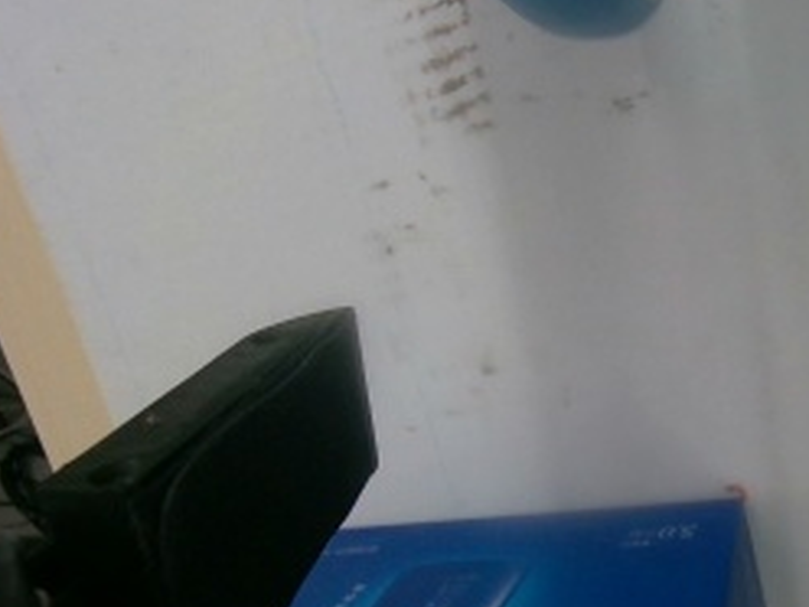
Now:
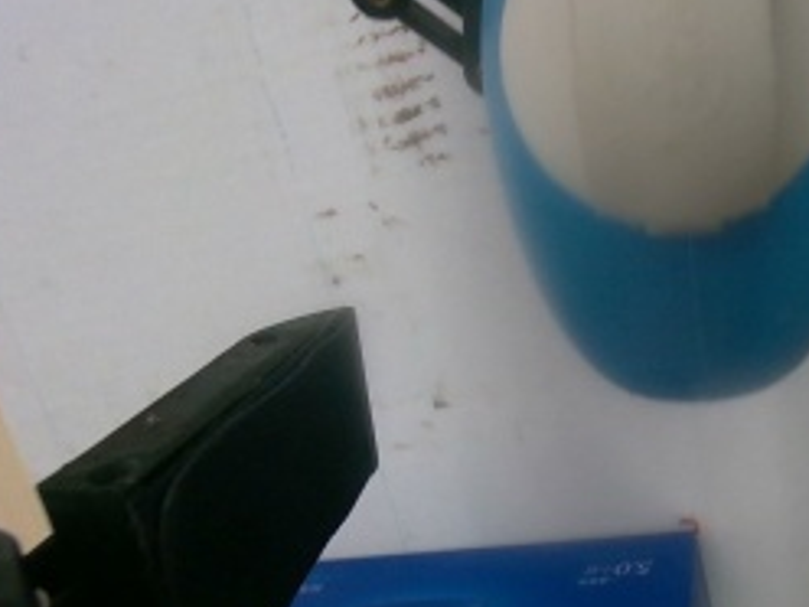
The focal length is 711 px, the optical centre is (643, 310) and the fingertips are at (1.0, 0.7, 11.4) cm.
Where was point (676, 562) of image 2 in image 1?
[720, 529]
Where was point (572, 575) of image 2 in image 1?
[615, 539]
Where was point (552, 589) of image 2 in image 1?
[594, 552]
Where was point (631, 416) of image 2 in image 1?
[675, 380]
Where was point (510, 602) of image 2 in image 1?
[553, 563]
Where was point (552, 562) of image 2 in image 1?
[596, 527]
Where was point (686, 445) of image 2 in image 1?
[732, 410]
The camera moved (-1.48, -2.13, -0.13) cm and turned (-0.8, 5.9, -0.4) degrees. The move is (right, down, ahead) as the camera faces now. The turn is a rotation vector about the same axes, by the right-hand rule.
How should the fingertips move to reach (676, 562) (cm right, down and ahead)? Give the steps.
Same point in image 1: (720, 529)
Lens distortion: small
With the camera's turn undone = (720, 529) rotated by (0.8, -5.9, 0.4) degrees = (645, 517)
Shift in y = 517 - 562 = -45 px
Pixels from centre = 517 - 310 = 207 px
Depth = (focal length * move down - pixels from centre * move ahead) / shift = (711 * (-2.13) - 207 * (-0.13)) / (-45) = (-1514.43 - (-26.91)) / (-45) = -1487.52 / (-45) = 33.1 cm
Right of the camera = (x - centre x) * depth / focal length = (676 - 643) * 33.1 / 711 = 1.5 cm
Down from the camera = (y - centre y) * depth / focal length = (562 - 310) * 33.1 / 711 = 11.7 cm
From the fingertips = (right, down, depth) - fingertips = (1.5, 11.7, 33.1) - (1.0, 0.7, 11.4) = (0.5, 11.0, 21.7) cm
Between the fingers? no
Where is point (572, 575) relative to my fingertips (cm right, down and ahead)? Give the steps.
Same point in image 1: (615, 539)
Lens distortion: small
With the camera's turn undone = (615, 539) rotated by (0.8, -5.9, 0.4) degrees = (540, 530)
Shift in y = 530 - 575 = -45 px
Pixels from centre = 530 - 310 = 220 px
Depth = (focal length * move down - pixels from centre * move ahead) / shift = (711 * (-2.13) - 220 * (-0.13)) / (-45) = (-1514.43 - (-28.6)) / (-45) = -1485.83 / (-45) = 33.0 cm
Right of the camera = (x - centre x) * depth / focal length = (572 - 643) * 33.0 / 711 = -3.3 cm
Down from the camera = (y - centre y) * depth / focal length = (575 - 310) * 33.0 / 711 = 12.3 cm
From the fingertips = (right, down, depth) - fingertips = (-3.3, 12.3, 33.0) - (1.0, 0.7, 11.4) = (-4.3, 11.6, 21.6) cm
Between the fingers? no
